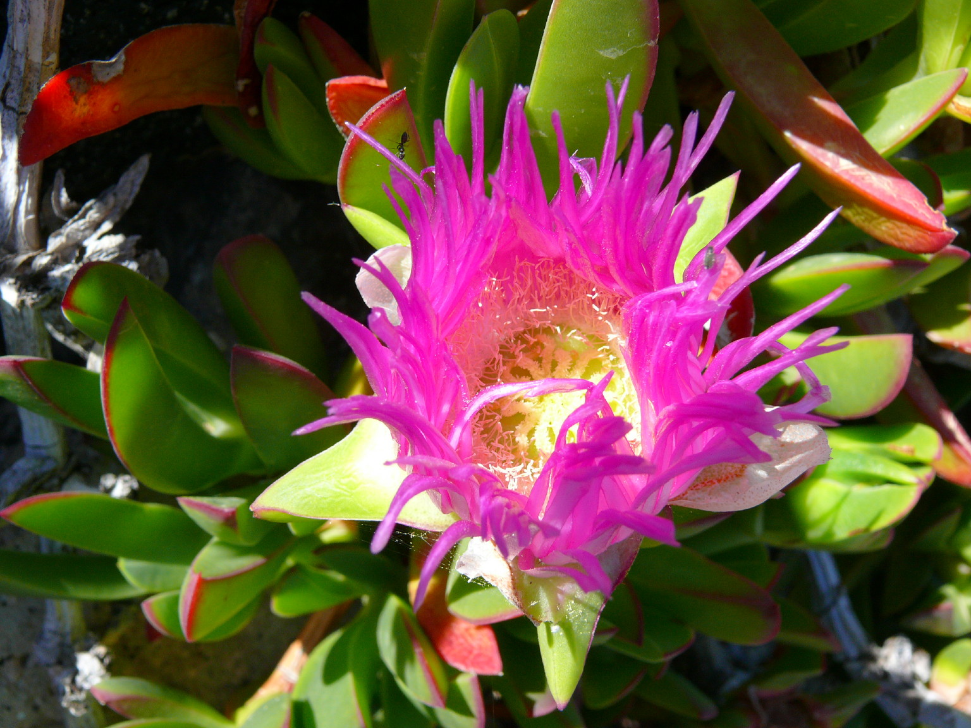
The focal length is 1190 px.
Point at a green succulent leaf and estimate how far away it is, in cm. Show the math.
Pixel: (349, 483)
Edges: (256, 499), (451, 516)
Size in the image = sqrt((451 - 256)^2 + (516 - 499)^2) = 196 px
True size ≈ 2.6 cm
Depth = focal length * true size / size in the image = 1190 * 2.6 / 196 = 15.8 cm
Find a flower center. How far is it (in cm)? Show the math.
Pixel: (533, 351)
Edges: (510, 487), (564, 266)
Size in the image = sqrt((564 - 510)^2 + (487 - 266)^2) = 228 px
True size ≈ 3.6 cm
Depth = focal length * true size / size in the image = 1190 * 3.6 / 228 = 18.8 cm
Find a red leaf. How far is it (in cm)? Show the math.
Pixel: (131, 86)
Edges: (21, 137), (234, 45)
Size in the image = sqrt((234 - 21)^2 + (137 - 45)^2) = 232 px
True size ≈ 3.7 cm
Depth = focal length * true size / size in the image = 1190 * 3.7 / 232 = 19.0 cm
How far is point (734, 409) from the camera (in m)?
0.14
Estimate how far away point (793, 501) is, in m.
0.20
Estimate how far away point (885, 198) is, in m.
0.18
